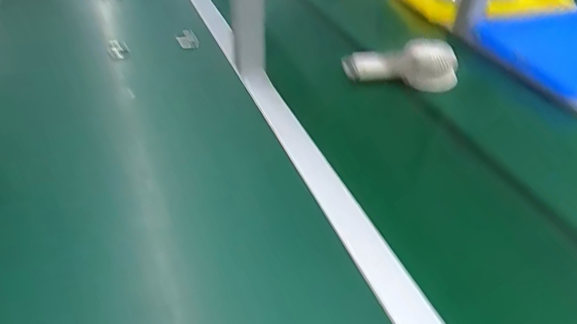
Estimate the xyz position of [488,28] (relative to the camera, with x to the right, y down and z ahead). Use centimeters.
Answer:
(37.3, -24.9, 81.8)

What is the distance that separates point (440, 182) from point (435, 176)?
1.9cm

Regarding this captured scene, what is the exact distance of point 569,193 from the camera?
3.070 ft

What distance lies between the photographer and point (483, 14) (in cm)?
81.6

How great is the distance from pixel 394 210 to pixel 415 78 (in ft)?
1.121

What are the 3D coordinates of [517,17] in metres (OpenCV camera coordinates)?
(0.437, -0.277, 0.838)

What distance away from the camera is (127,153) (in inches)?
41.83

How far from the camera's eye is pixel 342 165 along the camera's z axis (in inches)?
33.91

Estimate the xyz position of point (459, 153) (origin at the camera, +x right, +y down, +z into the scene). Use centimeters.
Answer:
(35.2, -1.7, 90.2)

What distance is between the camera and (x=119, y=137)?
41.00 inches

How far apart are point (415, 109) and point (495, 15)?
0.770 feet

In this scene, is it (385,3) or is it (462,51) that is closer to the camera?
(462,51)

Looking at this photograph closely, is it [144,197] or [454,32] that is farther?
[144,197]

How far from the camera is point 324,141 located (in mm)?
811

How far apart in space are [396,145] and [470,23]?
0.261m

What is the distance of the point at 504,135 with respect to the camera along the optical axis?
0.904m

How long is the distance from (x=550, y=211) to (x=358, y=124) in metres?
0.496

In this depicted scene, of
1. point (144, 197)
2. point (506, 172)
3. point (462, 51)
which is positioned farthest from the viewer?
point (144, 197)

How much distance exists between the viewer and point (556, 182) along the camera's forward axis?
93.3 cm

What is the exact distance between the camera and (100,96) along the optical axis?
0.924m

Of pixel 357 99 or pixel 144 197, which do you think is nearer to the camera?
pixel 357 99

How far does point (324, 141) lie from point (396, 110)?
14.5cm

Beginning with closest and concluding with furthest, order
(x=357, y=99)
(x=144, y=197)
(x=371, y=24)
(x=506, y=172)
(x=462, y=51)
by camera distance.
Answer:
(x=357, y=99) → (x=462, y=51) → (x=506, y=172) → (x=144, y=197) → (x=371, y=24)
